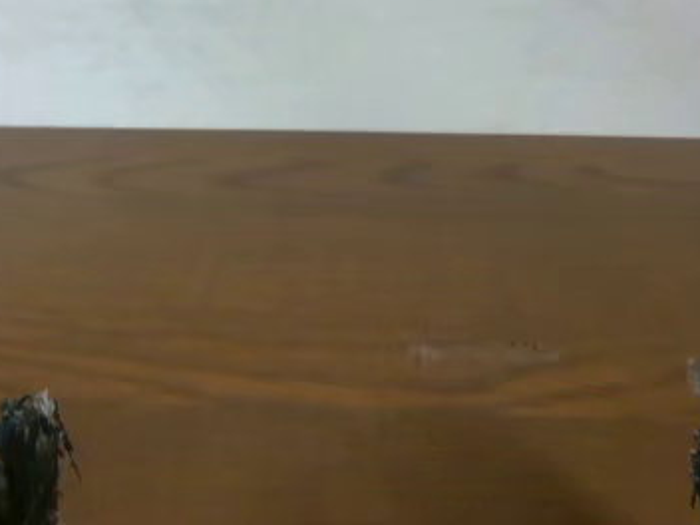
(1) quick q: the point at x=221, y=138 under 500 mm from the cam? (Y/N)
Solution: N.
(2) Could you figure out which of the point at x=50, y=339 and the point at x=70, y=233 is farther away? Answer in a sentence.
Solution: The point at x=70, y=233 is further away.
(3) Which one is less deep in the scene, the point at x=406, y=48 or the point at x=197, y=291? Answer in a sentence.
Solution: That's the point at x=197, y=291.
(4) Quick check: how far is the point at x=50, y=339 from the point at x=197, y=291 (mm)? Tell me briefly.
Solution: Somewhere around 87 mm.
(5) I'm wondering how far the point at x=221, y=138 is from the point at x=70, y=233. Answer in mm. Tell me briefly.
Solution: Somewhere around 186 mm.
